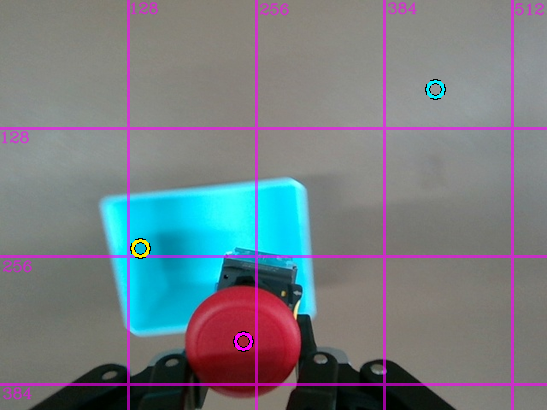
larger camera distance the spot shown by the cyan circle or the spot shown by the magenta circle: the spot shown by the cyan circle
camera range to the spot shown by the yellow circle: 282 millimeters
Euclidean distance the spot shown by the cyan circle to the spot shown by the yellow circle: 292 millimeters
